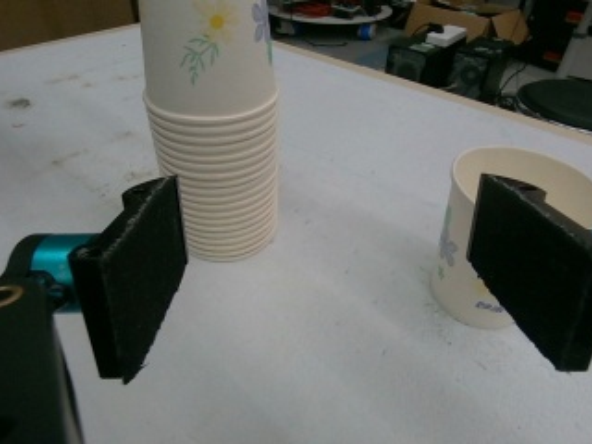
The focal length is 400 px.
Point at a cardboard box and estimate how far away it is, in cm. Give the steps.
Pixel: (487, 19)
Edges: (410, 18), (526, 23)
Size in pixels = √((526 - 410)² + (23 - 18)²) = 116 px
Actual size ≈ 65.9 cm
Distance from the camera = focal length · actual size / size in pixels = 400 · 65.9 / 116 = 227.2 cm
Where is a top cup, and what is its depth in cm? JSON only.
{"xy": [204, 36], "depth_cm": 17.3}
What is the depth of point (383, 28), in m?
3.087
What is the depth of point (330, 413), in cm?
18.4
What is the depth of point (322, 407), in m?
0.186
